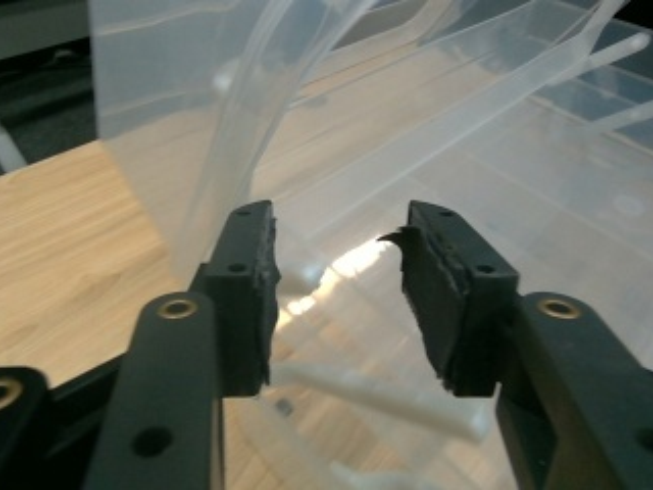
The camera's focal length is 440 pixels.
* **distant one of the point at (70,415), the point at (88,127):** the point at (88,127)
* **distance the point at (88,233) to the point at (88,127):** 141.2 centimeters
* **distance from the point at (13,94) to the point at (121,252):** 175.3 centimeters
